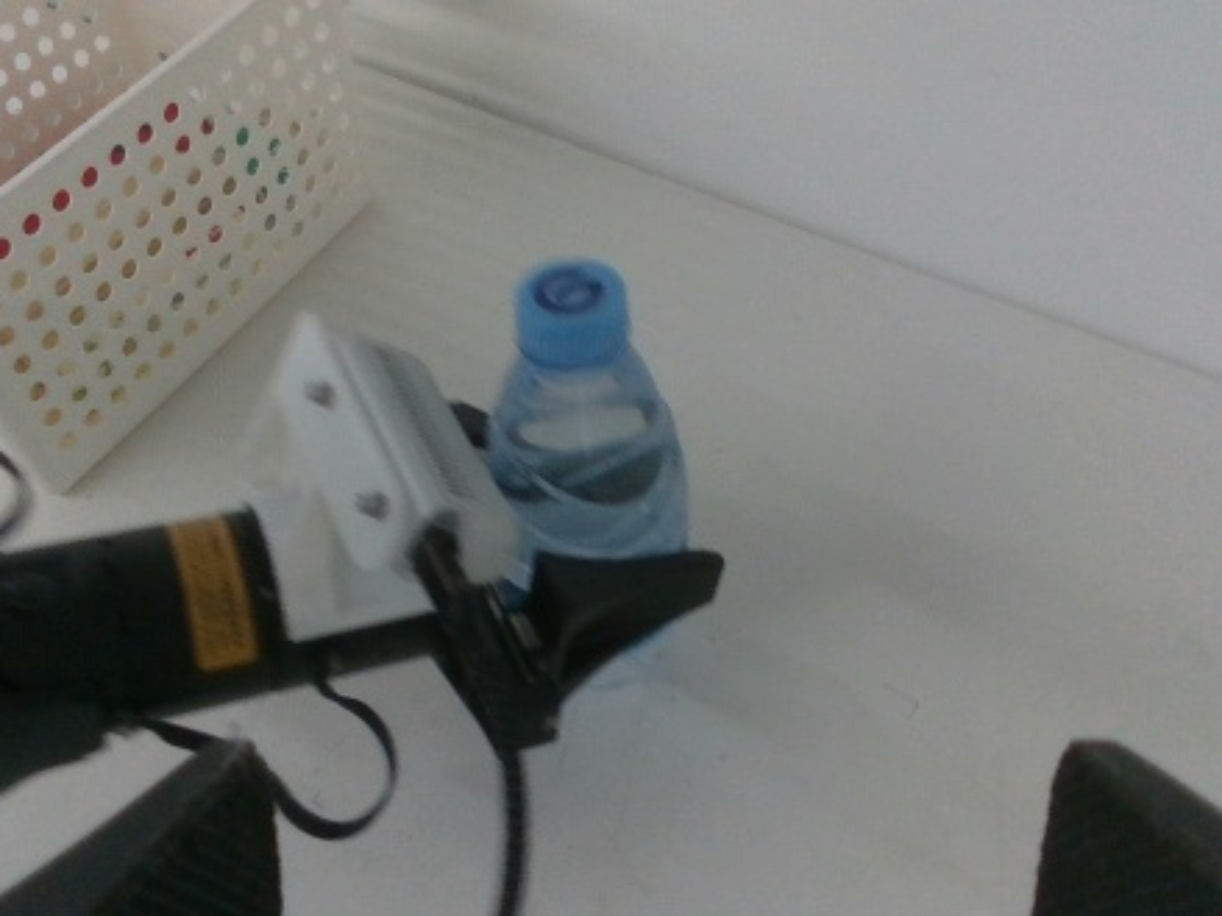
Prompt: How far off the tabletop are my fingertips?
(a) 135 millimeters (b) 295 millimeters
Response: b

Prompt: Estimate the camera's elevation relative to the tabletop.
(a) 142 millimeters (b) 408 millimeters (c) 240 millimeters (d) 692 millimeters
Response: b

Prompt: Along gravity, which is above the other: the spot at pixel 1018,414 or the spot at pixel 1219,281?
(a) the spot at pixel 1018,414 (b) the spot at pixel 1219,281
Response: b

